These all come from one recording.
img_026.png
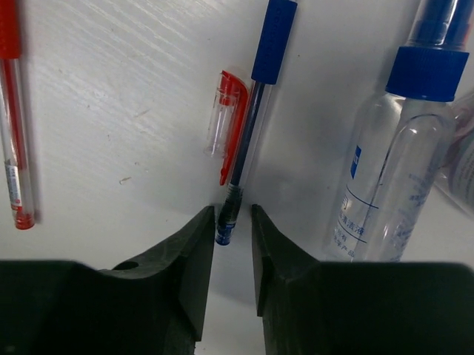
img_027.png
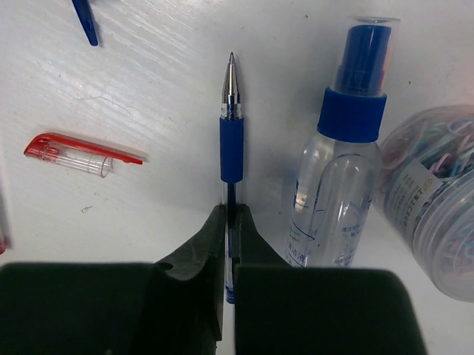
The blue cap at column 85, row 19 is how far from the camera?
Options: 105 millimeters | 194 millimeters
105 millimeters
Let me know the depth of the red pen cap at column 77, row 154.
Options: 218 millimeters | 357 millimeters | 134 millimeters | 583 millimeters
134 millimeters
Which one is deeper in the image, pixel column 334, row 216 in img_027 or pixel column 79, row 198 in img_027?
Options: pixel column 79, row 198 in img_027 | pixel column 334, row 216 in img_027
pixel column 79, row 198 in img_027
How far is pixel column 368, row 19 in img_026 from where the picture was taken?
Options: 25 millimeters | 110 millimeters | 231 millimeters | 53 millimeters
110 millimeters
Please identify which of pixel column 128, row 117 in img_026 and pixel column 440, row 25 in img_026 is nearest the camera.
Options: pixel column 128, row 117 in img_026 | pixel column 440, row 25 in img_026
pixel column 440, row 25 in img_026
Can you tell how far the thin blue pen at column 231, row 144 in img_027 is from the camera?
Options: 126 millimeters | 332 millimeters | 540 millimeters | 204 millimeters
126 millimeters
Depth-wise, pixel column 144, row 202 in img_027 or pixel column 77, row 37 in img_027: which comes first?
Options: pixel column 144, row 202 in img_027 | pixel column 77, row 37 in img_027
pixel column 77, row 37 in img_027
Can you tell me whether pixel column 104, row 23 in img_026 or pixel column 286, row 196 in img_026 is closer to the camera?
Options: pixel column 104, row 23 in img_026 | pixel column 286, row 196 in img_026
pixel column 104, row 23 in img_026
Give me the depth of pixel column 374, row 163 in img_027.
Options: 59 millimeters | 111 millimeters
111 millimeters
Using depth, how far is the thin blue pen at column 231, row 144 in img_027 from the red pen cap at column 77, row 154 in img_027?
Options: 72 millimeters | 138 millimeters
72 millimeters
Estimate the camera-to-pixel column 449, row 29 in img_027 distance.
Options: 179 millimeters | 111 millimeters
111 millimeters
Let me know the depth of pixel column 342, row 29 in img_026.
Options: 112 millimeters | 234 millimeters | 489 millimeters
112 millimeters
